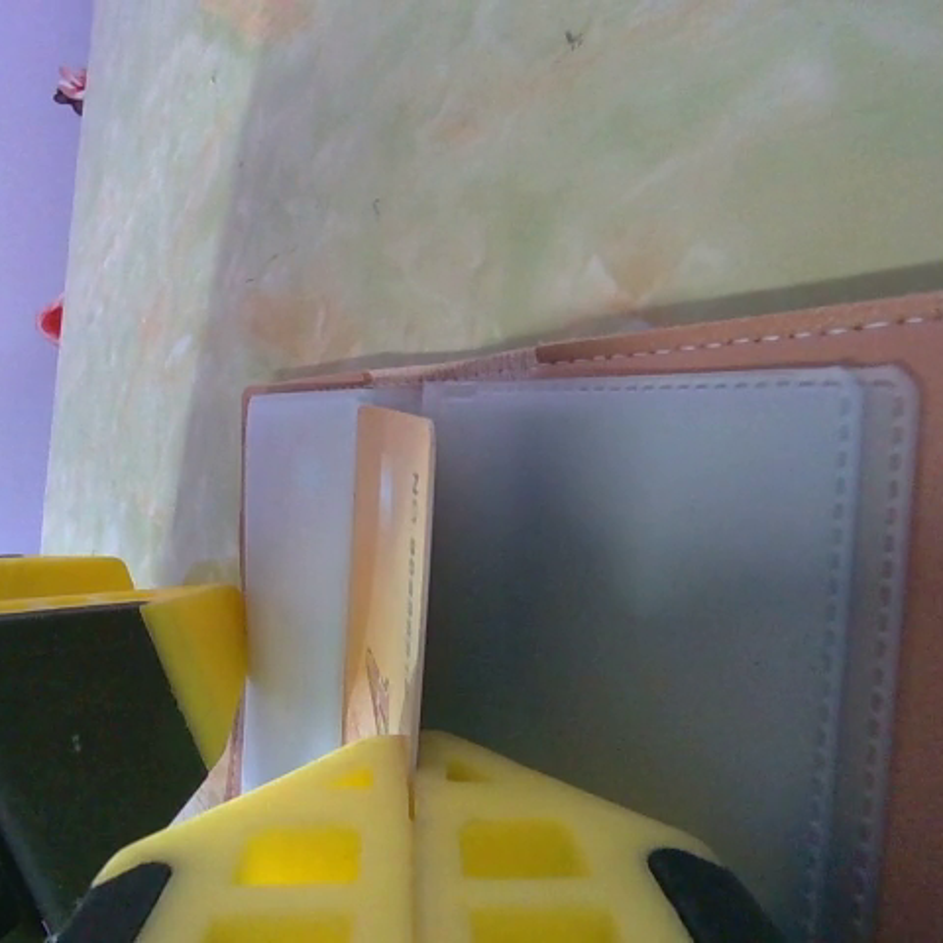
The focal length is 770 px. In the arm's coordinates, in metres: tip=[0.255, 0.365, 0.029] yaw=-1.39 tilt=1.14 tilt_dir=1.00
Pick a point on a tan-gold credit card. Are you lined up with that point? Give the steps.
Tan-gold credit card: at (393, 568)
Where the gripper would land, going straight down: (504, 762)
Offset right in the image ≈ 0.003 m
Offset up in the image ≈ 0.025 m
Image right, in the arm's axes = (cos(yaw), sin(yaw)) = (cos(-1.39), sin(-1.39)) = (0.180, -0.984)
Image up, in the arm's axes = (-sin(yaw), cos(yaw)) = (0.984, 0.180)
Move = offset right × image right + offset up × image up = 0.003 × (0.180, -0.984) + 0.025 × (0.984, 0.180) = (0.025, 0.002) m
New position = tip + move = (0.255, 0.365) + (0.025, 0.002) = (0.280, 0.367) m
Length of the move = √(0.025² + 0.002²) = 0.025 m
Lined up (within 0.02 m)? 0.025 ≥ 0.02, so no
